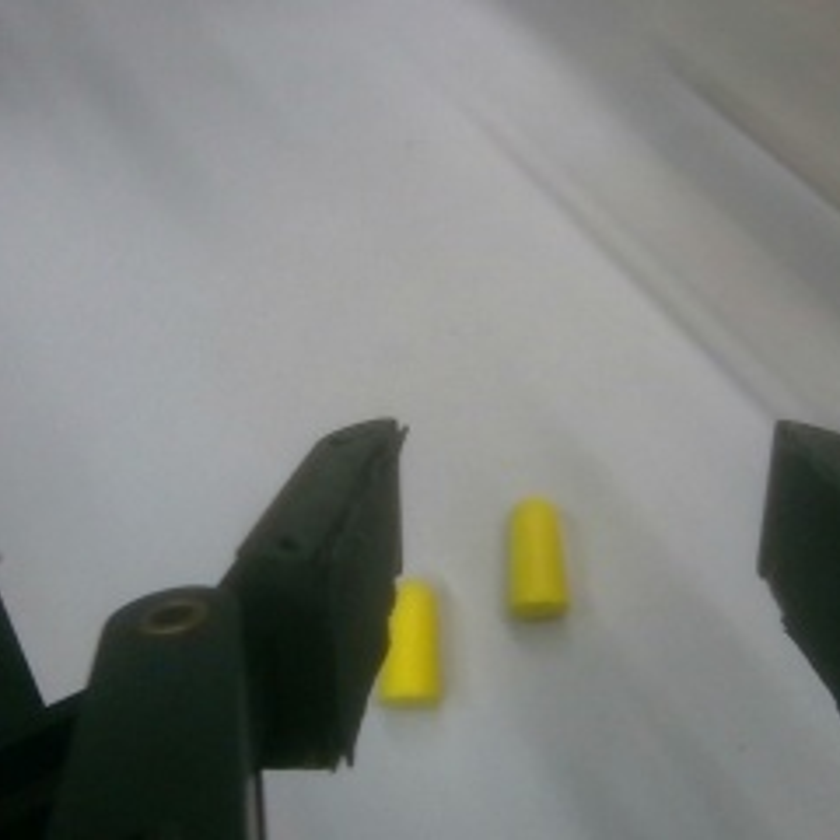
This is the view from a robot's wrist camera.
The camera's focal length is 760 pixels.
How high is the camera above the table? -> It's 165 millimetres up.
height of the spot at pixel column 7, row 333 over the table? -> Its height is 0 millimetres.
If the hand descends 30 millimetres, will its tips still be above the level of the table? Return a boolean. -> true
